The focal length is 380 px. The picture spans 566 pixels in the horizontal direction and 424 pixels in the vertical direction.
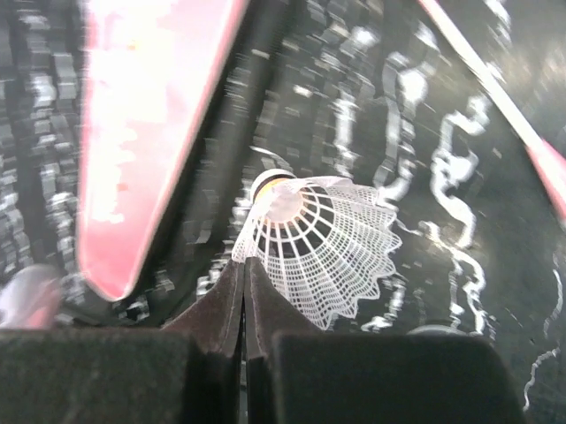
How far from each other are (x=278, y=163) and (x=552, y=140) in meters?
0.181

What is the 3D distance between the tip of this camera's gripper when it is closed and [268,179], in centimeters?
18.6

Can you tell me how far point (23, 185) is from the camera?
1.725 feet

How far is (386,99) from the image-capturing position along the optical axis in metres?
0.270

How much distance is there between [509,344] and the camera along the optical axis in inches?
10.35

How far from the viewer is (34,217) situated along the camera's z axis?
52.8 cm

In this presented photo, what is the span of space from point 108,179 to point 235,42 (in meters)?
0.209

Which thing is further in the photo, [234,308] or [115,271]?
[115,271]

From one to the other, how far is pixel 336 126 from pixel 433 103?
67 mm

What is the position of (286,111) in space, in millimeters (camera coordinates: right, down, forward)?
(2, -80, 307)

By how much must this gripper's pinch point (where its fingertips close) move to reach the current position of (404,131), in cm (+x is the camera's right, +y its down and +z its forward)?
(9.7, -7.6, 12.0)

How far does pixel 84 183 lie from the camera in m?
0.422

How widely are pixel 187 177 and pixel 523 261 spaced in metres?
0.276

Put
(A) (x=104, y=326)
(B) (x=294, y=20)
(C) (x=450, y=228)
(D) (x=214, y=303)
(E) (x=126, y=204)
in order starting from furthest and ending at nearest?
(A) (x=104, y=326) > (E) (x=126, y=204) > (B) (x=294, y=20) > (C) (x=450, y=228) > (D) (x=214, y=303)

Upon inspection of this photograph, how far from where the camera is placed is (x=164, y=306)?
1.391ft

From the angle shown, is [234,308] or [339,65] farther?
[339,65]

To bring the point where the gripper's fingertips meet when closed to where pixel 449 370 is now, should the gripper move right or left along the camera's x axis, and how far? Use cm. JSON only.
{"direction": "right", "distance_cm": 2.9}

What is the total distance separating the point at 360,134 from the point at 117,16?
0.261 metres

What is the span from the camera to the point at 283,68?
0.988 feet

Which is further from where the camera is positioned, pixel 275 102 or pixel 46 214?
pixel 46 214

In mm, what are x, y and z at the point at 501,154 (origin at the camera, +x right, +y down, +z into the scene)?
(133, -35, 244)

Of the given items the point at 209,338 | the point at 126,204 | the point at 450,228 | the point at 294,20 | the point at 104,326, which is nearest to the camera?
the point at 209,338

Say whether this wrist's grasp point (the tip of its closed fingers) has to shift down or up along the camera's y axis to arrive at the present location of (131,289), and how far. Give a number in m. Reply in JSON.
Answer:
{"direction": "down", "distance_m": 0.066}

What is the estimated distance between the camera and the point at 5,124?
519 mm

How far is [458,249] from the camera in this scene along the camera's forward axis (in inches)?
10.49

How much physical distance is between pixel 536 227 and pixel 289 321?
22.0cm

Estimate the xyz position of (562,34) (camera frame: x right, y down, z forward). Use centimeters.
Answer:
(15.1, -9.6, 22.1)
